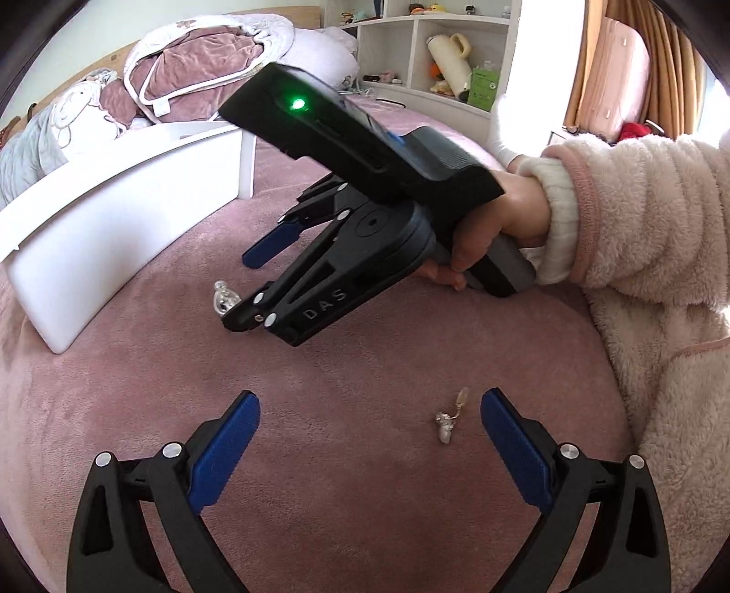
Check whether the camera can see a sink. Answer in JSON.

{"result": false}

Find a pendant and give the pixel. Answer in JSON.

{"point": [224, 299]}

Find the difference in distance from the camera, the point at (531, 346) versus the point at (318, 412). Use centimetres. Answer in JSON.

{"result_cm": 3.3}

